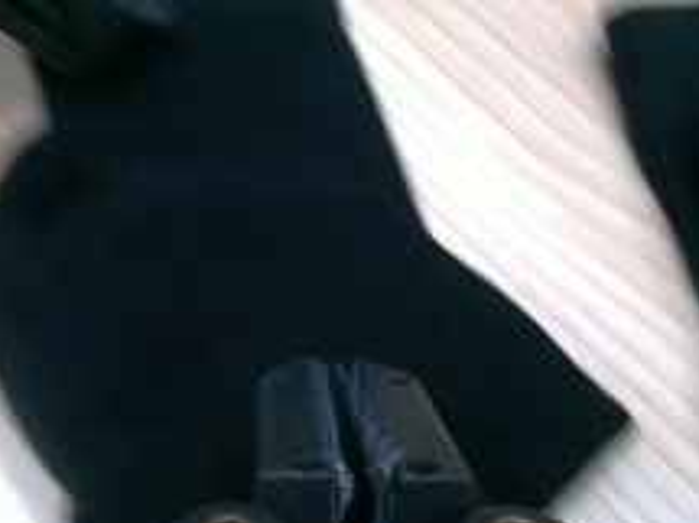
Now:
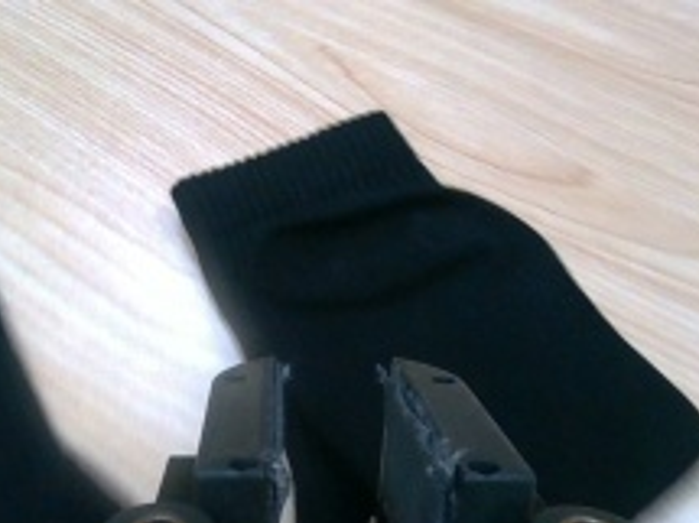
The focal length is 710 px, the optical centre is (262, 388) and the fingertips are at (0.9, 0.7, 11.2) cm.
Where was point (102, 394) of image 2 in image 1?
[487, 223]
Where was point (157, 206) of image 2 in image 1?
[562, 36]
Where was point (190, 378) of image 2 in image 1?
[594, 230]
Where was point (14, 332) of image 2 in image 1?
[389, 129]
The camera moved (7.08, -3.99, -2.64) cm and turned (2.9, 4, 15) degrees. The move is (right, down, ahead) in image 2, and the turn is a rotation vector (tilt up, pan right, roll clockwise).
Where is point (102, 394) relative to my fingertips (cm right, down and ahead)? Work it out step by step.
Match in image 1: (487, 223)
Lens distortion: small
With the camera's turn undone = (487, 223) rotated by (-2.9, -4, -15) degrees = (388, 218)
Shift in x = 388 − 102 = 286 px
Pixels from centre = 388 − 262 = 126 px
Depth = (focal length × move right − pixels from centre × move ahead) / shift = (710 × 7.08 − 126 × (-2.64)) / 286 = (5026.8 − (-332.64)) / 286 = 5359.44 / 286 = 18.7 cm
Right of the camera = (x − centre x) × depth / focal length = (102 − 262) × 18.7 / 710 = -4.2 cm
Down from the camera = (y − centre y) × depth / focal length = (394 − 388) × 18.7 / 710 = 0.2 cm
Offset = (right, down, depth) − fingertips = (-4.2, 0.2, 18.7) − (0.9, 0.7, 11.2) = (-5.1, -0.5, 7.5) cm
Between the fingers? no
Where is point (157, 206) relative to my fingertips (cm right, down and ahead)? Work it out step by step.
Match in image 1: (562, 36)
Lens distortion: small
With the camera's turn undone = (562, 36) rotated by (-2.9, -4, -15) degrees = (408, 31)
Shift in x = 408 − 157 = 251 px
Pixels from centre = 408 − 262 = 146 px
Depth = (focal length × move right − pixels from centre × move ahead) / shift = (710 × 7.08 − 146 × (-2.64)) / 251 = (5026.8 − (-385.44)) / 251 = 5412.24 / 251 = 21.6 cm
Right of the camera = (x − centre x) × depth / focal length = (157 − 262) × 21.6 / 710 = -3.2 cm
Down from the camera = (y − centre y) × depth / focal length = (206 − 388) × 21.6 / 710 = -5.5 cm
Offset = (right, down, depth) − fingertips = (-3.2, -5.5, 21.6) − (0.9, 0.7, 11.2) = (-4.1, -6.2, 10.4) cm
Between the fingers? no
